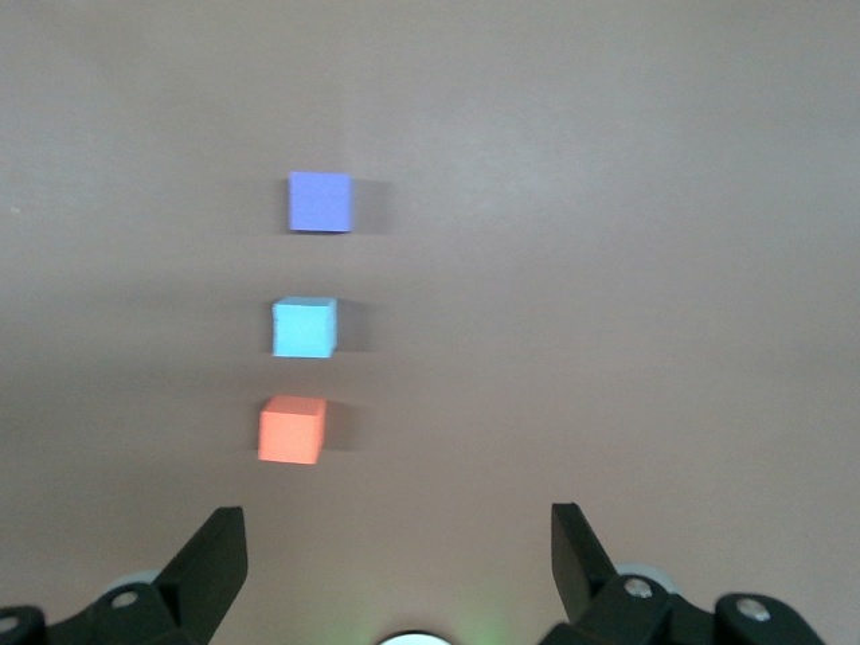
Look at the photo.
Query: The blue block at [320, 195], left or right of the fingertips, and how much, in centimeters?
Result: 10.3 centimeters to the left or so.
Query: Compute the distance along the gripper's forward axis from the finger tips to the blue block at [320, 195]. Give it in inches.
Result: 15.7 inches forward.
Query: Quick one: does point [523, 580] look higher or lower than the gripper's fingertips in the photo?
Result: In the photo, point [523, 580] appears lower than the gripper's fingertips.
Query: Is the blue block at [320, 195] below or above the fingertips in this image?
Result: In the image, the blue block at [320, 195] is above the fingertips.
